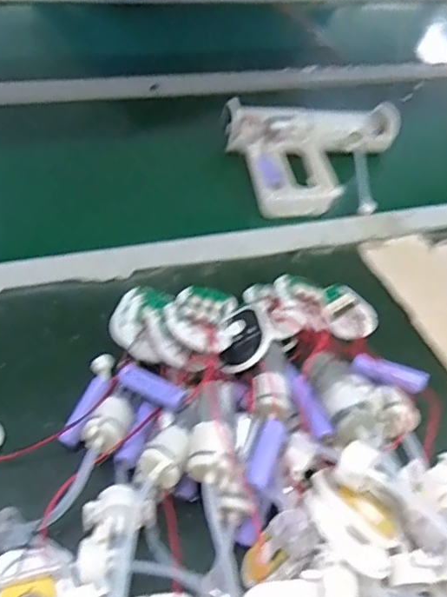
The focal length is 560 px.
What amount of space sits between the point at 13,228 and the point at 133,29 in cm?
49.4

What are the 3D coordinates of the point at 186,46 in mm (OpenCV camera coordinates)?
(-77, -507, 1135)

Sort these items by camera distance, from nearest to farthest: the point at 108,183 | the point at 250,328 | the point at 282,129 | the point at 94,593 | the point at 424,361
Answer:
the point at 94,593
the point at 250,328
the point at 424,361
the point at 282,129
the point at 108,183

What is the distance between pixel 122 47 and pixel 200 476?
95.8 cm

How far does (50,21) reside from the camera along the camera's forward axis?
997 millimetres

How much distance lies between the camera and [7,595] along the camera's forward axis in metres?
0.313

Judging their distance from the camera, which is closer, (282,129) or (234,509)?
(234,509)

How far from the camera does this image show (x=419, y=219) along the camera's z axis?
2.131 ft

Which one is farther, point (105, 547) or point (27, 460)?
point (27, 460)

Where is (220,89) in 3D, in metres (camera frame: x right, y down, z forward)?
(-0.006, -0.305, 0.824)

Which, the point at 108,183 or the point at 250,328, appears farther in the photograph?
the point at 108,183

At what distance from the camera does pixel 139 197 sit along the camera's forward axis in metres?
0.969

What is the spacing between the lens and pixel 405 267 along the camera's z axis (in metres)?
0.578

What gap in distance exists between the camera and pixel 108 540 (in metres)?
0.323

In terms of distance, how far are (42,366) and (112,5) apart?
86.3cm

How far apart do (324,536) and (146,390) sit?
0.478ft

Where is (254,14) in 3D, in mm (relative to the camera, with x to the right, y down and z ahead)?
(61, -575, 1151)

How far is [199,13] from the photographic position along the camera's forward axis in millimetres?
1116

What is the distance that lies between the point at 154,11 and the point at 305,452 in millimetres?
998

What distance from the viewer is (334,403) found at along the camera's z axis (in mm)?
376

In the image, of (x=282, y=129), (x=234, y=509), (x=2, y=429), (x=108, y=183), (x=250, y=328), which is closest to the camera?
(x=234, y=509)

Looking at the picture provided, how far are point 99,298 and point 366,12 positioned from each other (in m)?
1.368

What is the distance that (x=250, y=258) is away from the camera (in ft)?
1.820
